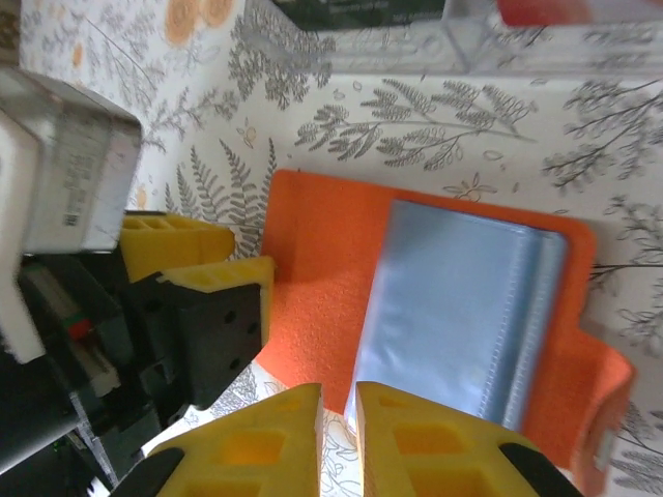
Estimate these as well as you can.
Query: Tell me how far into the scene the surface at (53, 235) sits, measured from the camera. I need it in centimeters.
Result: 10.7 centimeters
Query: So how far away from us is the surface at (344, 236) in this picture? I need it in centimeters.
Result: 17.7 centimeters
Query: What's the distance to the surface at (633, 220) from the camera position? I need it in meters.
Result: 0.120 meters
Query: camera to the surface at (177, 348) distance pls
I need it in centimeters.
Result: 14.6 centimeters
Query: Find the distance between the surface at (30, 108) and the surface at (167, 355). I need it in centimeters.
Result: 8.7 centimeters
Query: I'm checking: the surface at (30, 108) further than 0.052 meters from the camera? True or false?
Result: true
